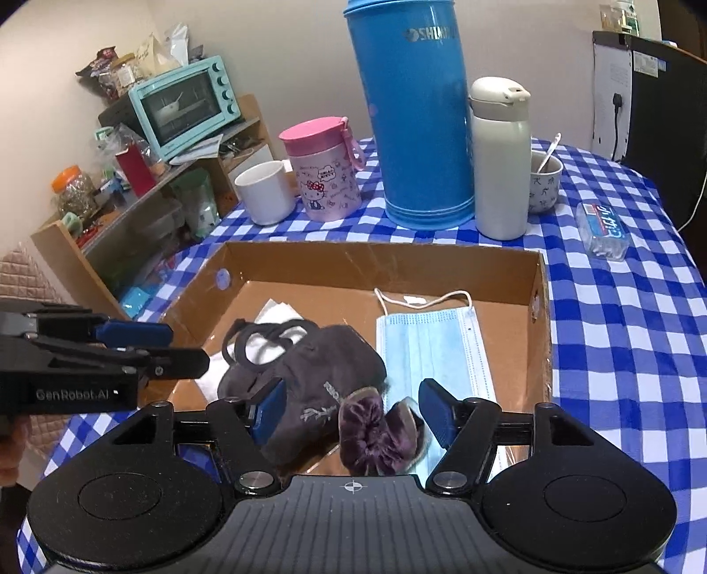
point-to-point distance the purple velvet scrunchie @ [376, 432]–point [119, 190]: 103.3cm.
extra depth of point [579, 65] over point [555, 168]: 25.5cm.
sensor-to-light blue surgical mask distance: 27.8cm.
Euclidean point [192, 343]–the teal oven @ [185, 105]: 103.4cm.
